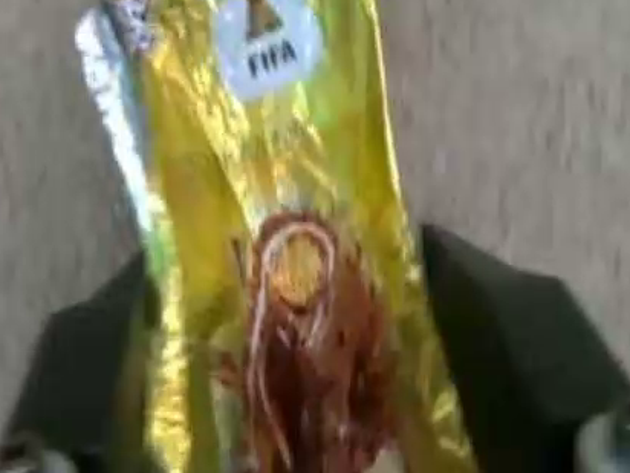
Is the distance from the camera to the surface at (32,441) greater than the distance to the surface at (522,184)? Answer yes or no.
no
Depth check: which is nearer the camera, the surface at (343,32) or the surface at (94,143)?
the surface at (343,32)
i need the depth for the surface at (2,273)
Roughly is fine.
about 0.14 meters
